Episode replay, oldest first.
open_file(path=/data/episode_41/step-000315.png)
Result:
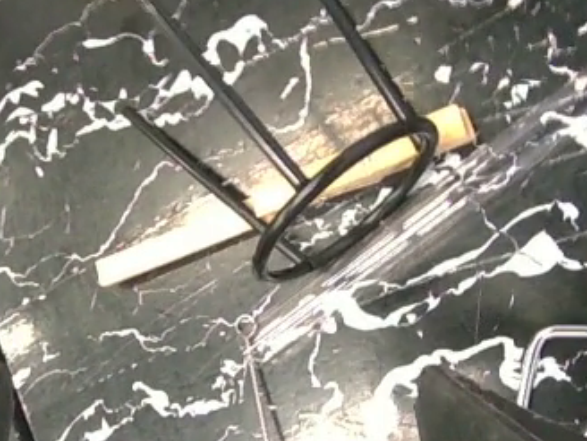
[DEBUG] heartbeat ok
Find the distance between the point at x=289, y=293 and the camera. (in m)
~0.303 meters
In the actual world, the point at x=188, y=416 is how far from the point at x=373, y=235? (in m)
~0.117 meters
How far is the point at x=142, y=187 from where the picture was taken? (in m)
~0.335 meters
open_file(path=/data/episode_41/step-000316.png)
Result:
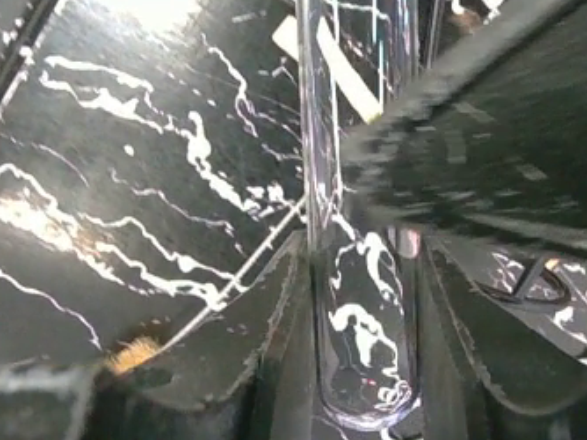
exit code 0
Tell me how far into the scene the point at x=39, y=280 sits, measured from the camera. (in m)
~0.331 meters
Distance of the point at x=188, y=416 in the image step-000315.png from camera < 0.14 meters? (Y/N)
N
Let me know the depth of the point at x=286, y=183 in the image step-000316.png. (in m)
~0.324 meters
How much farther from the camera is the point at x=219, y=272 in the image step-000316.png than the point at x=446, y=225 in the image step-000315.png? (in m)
0.053 meters
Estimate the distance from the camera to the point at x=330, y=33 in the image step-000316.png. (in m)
~0.105 meters
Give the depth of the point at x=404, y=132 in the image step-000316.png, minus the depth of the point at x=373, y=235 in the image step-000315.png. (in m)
-0.201 meters
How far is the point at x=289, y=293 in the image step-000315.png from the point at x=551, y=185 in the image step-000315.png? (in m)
~0.111 meters
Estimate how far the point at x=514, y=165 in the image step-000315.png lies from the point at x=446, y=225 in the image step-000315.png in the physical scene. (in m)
~0.033 meters
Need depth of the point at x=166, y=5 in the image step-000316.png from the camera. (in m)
~0.292 meters
